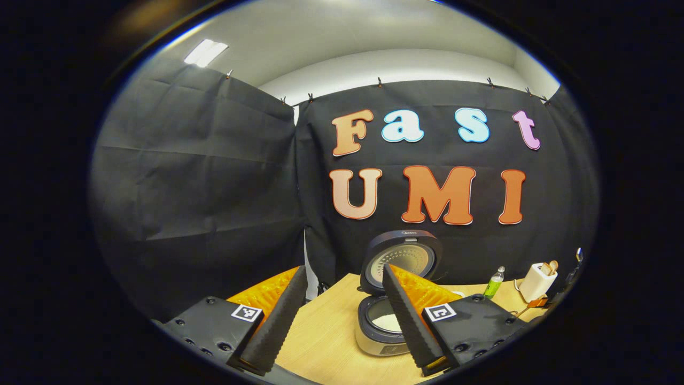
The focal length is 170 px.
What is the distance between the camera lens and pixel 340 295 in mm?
671

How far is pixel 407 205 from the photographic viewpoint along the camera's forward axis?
78.5 cm

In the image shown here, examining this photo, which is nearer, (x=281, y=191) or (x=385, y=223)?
(x=385, y=223)

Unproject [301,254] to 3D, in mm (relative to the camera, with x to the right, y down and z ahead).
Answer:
(-297, 470, 1107)

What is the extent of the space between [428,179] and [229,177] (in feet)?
3.142

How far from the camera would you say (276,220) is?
3.075 feet

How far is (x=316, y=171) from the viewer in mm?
1133

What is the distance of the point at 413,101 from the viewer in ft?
2.499

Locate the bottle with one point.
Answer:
(494,282)

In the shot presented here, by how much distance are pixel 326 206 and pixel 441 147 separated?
786 millimetres

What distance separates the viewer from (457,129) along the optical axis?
0.648 metres

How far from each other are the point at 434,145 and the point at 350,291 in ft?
2.974

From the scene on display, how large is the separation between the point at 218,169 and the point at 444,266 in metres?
1.210

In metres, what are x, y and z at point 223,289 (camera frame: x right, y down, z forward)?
(-0.597, 0.529, 0.566)

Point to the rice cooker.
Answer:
[380, 332]

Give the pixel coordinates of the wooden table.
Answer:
[326,331]

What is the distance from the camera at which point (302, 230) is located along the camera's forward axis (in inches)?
44.63

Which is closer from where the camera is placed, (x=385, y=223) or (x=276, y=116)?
(x=385, y=223)

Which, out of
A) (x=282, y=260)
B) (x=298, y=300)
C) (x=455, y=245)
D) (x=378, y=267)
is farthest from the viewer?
(x=282, y=260)

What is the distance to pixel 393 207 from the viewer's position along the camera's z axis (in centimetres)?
82.6
